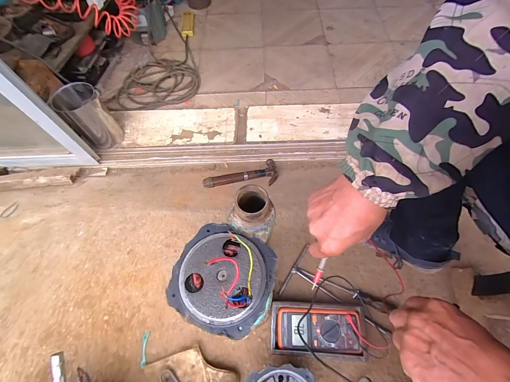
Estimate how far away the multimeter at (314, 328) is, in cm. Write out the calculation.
Edges: (271, 327), (365, 334)
Real span across the view ≈ 21.3 cm
Span in the image = √((365 − 271)² + (334 − 327)²) = 94 px
Focal length ≈ 250 px
Distance = focal length × real span ÷ span in the image = 250 × 21.3 ÷ 94 = 56.6 cm
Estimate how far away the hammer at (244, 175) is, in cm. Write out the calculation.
Edges: (204, 187), (276, 165)
Real span across the view ≈ 25.3 cm
Span in the image = √((276 − 204)² + (187 − 165)²) = 75 px
Distance = focal length × real span ÷ span in the image = 250 × 25.3 ÷ 75 = 84.3 cm
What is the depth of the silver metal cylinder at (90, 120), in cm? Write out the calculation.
Edges: (61, 87), (119, 144)
Real span across the view ≈ 29.2 cm
Span in the image = √((119 − 61)² + (144 − 87)²) = 81 px
Distance = focal length × real span ÷ span in the image = 250 × 29.2 ÷ 81 = 90.1 cm
